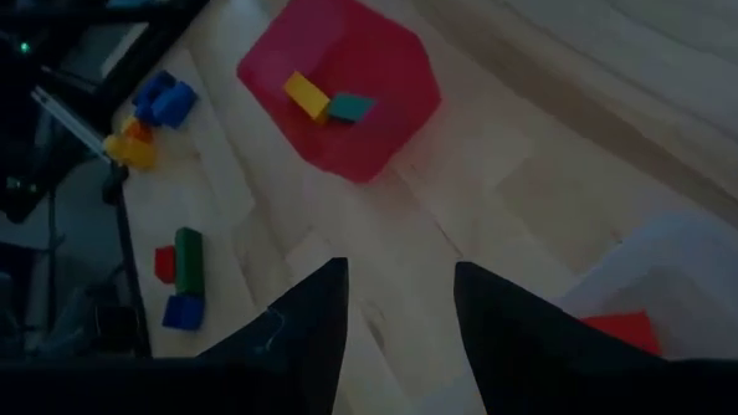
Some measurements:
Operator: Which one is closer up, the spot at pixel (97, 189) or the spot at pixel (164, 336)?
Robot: For the spot at pixel (97, 189) versus the spot at pixel (164, 336), closer to the camera is the spot at pixel (164, 336).
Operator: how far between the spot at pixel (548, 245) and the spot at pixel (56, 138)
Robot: The actual distance between the spot at pixel (548, 245) and the spot at pixel (56, 138) is close to 834 mm.
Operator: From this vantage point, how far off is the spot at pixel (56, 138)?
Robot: The estimated depth of the spot at pixel (56, 138) from the camera is 722 mm.
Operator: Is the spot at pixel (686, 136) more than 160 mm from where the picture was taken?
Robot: yes
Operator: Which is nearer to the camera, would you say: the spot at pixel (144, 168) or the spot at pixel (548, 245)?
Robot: Of the spot at pixel (144, 168) and the spot at pixel (548, 245), the lower depth value goes to the spot at pixel (548, 245).
